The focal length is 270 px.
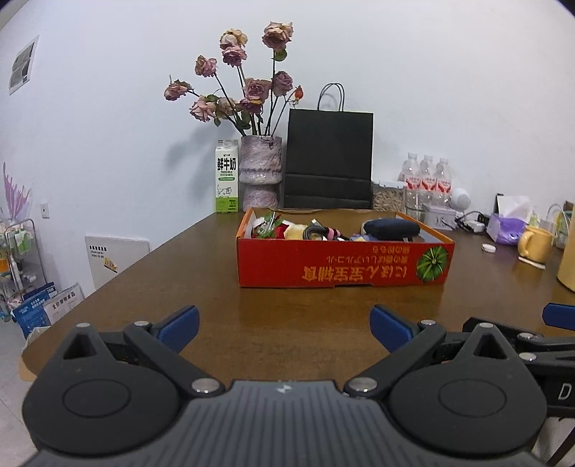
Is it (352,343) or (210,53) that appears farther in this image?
(210,53)

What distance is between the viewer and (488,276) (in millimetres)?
407

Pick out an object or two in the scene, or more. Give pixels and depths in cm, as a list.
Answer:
- dark pouch (392, 228): 39.3 cm
- red box (341, 266): 35.8 cm

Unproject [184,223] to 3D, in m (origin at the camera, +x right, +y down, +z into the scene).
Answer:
(-0.400, -0.042, 0.990)

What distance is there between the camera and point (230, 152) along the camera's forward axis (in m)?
0.81

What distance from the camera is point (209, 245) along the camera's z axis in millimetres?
535

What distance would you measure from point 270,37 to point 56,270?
1670 millimetres

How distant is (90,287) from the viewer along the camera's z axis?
1160mm

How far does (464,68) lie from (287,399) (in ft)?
3.73

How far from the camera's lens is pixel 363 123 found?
71.7 cm

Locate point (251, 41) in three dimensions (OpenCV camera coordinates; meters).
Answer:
(-0.128, -0.687, 0.776)

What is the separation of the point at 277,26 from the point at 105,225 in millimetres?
1084

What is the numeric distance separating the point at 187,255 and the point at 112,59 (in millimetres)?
1082

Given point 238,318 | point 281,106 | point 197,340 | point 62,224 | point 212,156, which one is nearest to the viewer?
point 197,340

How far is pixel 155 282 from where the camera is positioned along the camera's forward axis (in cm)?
36.5

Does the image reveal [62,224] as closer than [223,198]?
No

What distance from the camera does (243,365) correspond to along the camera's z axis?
22.3cm

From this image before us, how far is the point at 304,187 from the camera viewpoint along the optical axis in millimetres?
791
